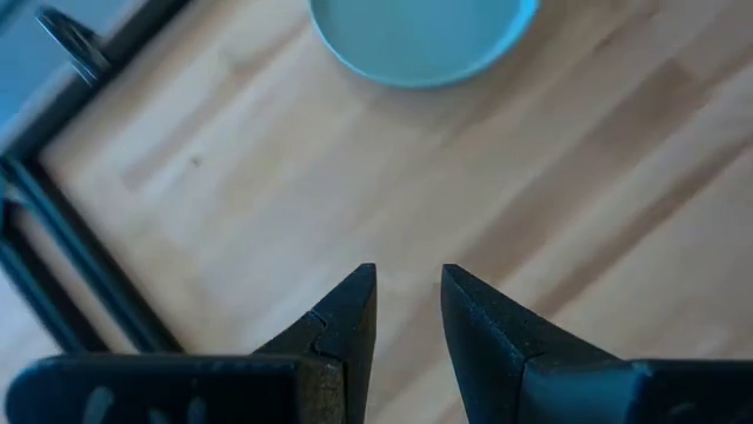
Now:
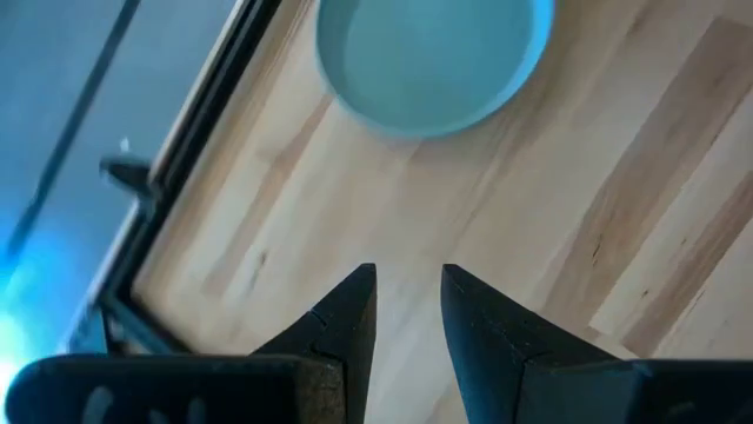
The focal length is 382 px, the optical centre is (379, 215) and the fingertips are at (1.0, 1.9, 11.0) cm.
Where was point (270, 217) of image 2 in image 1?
[212, 123]
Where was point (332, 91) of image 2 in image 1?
[310, 17]
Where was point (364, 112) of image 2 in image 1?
[336, 47]
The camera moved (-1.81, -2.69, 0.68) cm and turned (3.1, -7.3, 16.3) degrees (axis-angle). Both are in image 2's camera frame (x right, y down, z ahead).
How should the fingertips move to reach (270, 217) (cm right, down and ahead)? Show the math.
In image 1: (212, 123)
Lens distortion: small
With the camera's turn undone = (212, 123) rotated by (-3.1, 7.3, -16.3) degrees = (253, 189)
Disparity in y = 189 - 217 = -28 px
Pixels from centre = 189 - 215 = -26 px
Depth = (focal length * move down - pixels from centre * move ahead) / disparity = (382 * (-2.69) - (-26) * 0.68) / (-28) = (-1027.58 - (-17.68)) / (-28) = -1009.9 / (-28) = 36.1 cm
Right of the camera = (x - centre x) * depth / focal length = (270 - 379) * 36.1 / 382 = -10.3 cm
Down from the camera = (y - centre y) * depth / focal length = (217 - 215) * 36.1 / 382 = 0.2 cm
From the fingertips = (right, down, depth) - fingertips = (-10.3, 0.2, 36.1) - (1.0, 1.9, 11.0) = (-11.3, -1.7, 25.1) cm
Between the fingers? no
